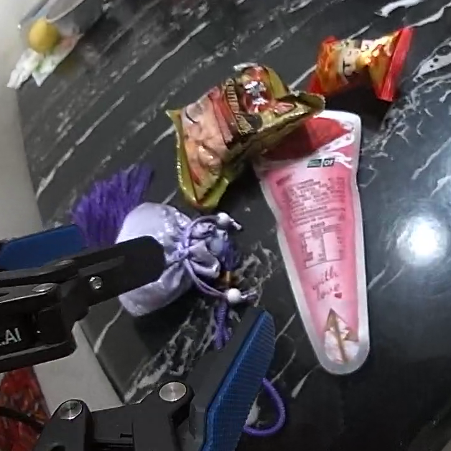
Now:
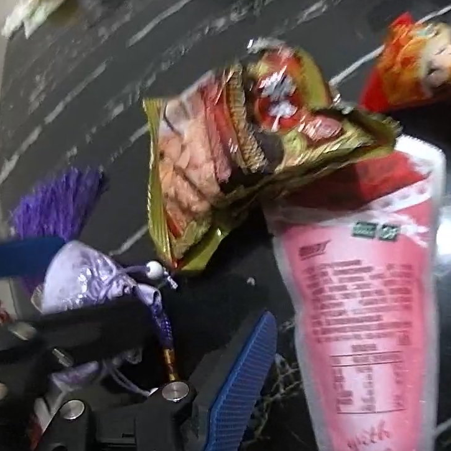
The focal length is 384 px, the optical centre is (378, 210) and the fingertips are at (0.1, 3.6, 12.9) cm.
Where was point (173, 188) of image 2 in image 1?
[196, 154]
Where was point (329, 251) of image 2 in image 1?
[294, 178]
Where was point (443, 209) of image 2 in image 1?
[362, 149]
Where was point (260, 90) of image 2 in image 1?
[245, 90]
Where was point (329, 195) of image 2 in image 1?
[292, 150]
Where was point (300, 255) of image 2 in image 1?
[277, 184]
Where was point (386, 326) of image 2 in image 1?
[330, 211]
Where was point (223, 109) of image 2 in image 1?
[224, 103]
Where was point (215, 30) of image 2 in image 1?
[207, 64]
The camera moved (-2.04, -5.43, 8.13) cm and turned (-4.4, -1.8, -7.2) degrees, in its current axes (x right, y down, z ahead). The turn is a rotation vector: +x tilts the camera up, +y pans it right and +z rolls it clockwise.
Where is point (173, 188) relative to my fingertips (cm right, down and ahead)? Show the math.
Match in image 1: (196, 154)
Lens distortion: too large to triangulate
Depth by eye ~ 12.7 cm
Right of the camera ~ -7.6 cm
Down from the camera ~ -0.8 cm
Offset = (right, down, depth) - fingertips = (-7.6, -0.8, 12.7) - (0.1, 3.6, 12.9) = (-7.7, -4.4, -0.2) cm
Would the fingertips close on that exact spot? no
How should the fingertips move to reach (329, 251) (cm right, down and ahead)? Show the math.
Match in image 1: (294, 178)
Lens distortion: small
With the camera's turn undone = (294, 178) rotated by (4.4, 1.8, 7.2) degrees = (312, 139)
Disparity in y = 139 - 251 = -112 px
Pixels from centre = 139 - 210 = -71 px
Depth = (focal length * move down - pixels from centre * move ahead) / disparity = (384 * (-5.43) - (-71) * 8.13) / (-112) = (-2085.12 - (-577.23)) / (-112) = -1507.89 / (-112) = 13.5 cm
Right of the camera = (x - centre x) * depth / focal length = (329 - 378) * 13.5 / 384 = -1.7 cm
Down from the camera = (y - centre y) * depth / focal length = (251 - 210) * 13.5 / 384 = 1.4 cm
Offset = (right, down, depth) - fingertips = (-1.7, 1.4, 13.5) - (0.1, 3.6, 12.9) = (-1.8, -2.2, 0.6) cm
Would the fingertips close on that exact spot? no
